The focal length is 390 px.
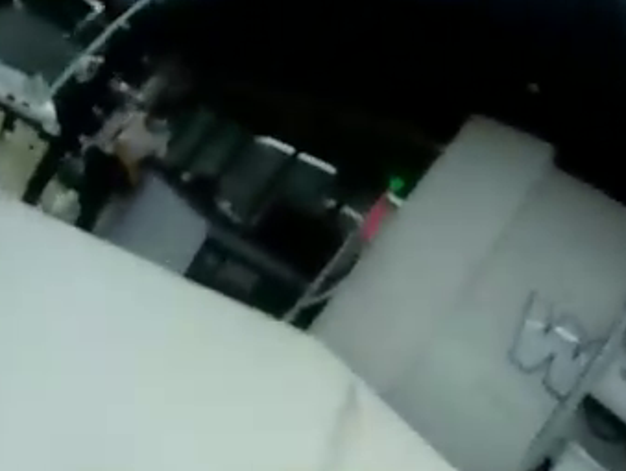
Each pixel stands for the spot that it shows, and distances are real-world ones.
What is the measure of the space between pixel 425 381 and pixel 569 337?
103.7 centimetres

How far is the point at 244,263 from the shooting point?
2467 millimetres

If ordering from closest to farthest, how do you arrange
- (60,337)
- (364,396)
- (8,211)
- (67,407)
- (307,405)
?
(67,407)
(60,337)
(8,211)
(307,405)
(364,396)

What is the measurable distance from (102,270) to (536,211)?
2857 mm

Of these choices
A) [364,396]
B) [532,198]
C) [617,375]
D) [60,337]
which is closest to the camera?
[60,337]

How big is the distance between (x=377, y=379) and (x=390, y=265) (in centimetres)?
81.5

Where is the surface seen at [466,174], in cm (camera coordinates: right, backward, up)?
(113.9, -278.0, 48.8)

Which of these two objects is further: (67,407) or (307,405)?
(307,405)

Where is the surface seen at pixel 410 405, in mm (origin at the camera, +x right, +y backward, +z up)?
(669, -2406, -1125)

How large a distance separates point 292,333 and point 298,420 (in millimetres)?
448

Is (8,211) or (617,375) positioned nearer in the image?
(8,211)

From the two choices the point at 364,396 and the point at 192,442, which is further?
the point at 364,396

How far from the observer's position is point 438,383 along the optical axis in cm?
239.1

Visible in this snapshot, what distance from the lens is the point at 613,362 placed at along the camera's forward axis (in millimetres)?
1489

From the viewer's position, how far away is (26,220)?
1.380 ft

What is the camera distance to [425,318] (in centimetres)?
248.6

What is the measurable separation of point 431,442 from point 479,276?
1.19m

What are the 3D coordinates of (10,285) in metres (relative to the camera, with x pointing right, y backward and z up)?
(-0.279, -0.281, -0.032)

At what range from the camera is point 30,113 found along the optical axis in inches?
14.45

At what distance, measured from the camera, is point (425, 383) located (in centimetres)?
242.7

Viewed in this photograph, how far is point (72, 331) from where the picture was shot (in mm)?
300

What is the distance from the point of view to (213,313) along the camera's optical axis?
63.7 cm

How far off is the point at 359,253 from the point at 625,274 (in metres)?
1.98
